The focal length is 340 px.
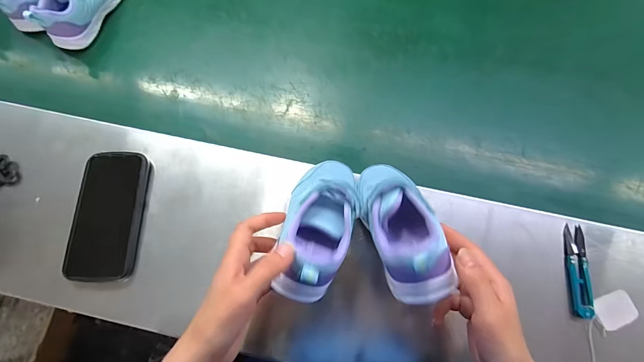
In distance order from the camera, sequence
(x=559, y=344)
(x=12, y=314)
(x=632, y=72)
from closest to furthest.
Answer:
(x=559, y=344) < (x=632, y=72) < (x=12, y=314)

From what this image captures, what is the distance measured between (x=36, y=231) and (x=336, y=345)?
0.41 m

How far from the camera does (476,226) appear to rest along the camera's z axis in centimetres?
42.9

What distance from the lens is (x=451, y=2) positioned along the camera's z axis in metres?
0.55

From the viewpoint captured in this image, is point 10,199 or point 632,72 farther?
point 632,72

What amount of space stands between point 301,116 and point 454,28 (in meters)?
0.29

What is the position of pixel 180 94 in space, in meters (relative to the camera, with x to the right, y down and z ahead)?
(-0.215, -0.133, 0.510)

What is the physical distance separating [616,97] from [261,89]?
53.2cm

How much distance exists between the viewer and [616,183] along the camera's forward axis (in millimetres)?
454

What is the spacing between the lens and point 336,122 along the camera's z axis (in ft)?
1.62

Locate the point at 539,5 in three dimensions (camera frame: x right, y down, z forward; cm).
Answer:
(36.2, -29.3, 55.8)

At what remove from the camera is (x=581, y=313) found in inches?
15.25

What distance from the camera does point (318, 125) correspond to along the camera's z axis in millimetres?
494

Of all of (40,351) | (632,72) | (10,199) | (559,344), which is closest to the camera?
(559,344)

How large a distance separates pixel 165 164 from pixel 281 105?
7.23 inches

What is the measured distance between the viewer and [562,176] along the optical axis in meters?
0.46

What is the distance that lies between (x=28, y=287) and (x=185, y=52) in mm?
383

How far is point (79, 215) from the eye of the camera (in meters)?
0.42

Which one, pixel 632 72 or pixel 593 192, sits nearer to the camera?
pixel 593 192

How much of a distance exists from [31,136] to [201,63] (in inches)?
9.87

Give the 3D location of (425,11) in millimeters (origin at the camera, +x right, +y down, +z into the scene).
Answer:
(170, -278, 549)

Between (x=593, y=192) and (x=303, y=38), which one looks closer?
(x=593, y=192)

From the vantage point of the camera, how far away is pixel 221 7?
1.829 feet
